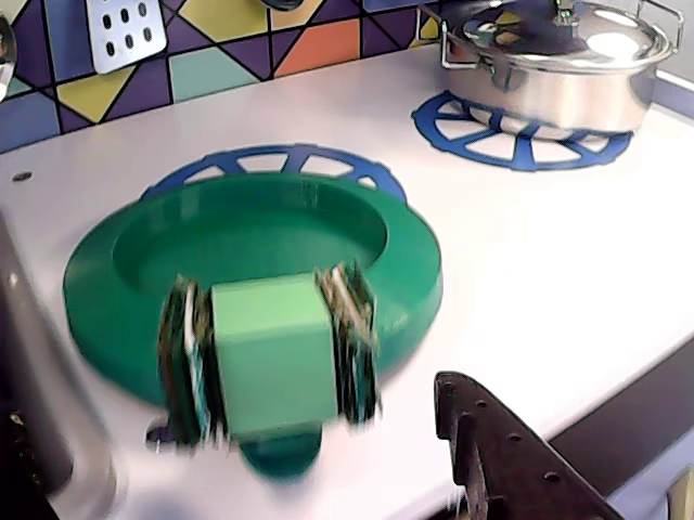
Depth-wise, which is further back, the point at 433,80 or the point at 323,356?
The point at 433,80

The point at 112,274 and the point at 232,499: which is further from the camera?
The point at 112,274

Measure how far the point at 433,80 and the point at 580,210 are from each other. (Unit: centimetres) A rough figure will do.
16 cm

